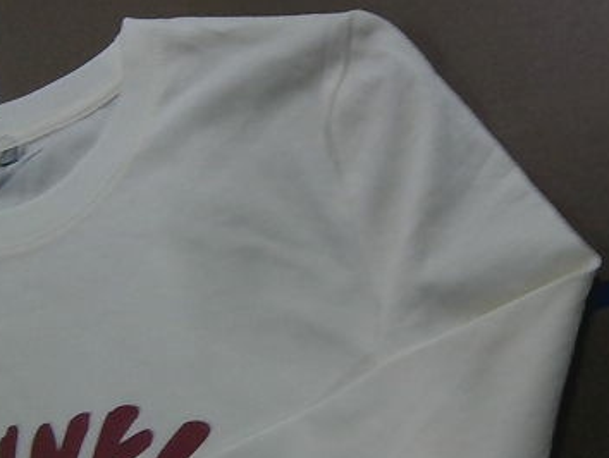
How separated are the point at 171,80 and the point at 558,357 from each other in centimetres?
24.3

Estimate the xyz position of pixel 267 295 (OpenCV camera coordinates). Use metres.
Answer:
(-0.017, 0.031, 0.380)

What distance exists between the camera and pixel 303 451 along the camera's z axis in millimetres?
356

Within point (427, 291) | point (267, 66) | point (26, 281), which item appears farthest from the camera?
point (26, 281)

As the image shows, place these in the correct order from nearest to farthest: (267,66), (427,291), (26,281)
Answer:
(427,291), (267,66), (26,281)

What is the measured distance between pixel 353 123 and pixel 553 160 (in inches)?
3.81

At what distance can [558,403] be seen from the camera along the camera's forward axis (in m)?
0.32

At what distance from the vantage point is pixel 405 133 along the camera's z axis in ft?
1.21

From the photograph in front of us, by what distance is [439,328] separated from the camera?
342mm

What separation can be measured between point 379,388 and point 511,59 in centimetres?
15.9

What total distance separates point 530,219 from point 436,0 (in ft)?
0.38

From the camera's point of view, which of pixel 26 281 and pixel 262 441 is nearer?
pixel 262 441

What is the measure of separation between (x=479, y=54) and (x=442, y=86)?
0.02 meters

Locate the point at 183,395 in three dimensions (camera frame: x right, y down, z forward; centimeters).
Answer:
(-5.7, 7.9, 38.7)

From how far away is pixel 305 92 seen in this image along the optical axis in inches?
15.48

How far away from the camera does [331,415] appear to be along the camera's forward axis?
355 millimetres

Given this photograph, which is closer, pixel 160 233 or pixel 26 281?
pixel 160 233

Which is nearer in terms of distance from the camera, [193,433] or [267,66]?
[193,433]

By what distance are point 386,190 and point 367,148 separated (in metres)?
0.02

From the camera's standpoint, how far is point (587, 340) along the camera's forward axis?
0.32 meters

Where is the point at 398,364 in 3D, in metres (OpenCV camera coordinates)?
(0.041, 0.060, 0.347)

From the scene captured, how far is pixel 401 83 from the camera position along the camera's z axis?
0.37 m

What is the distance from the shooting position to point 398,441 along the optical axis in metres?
0.34
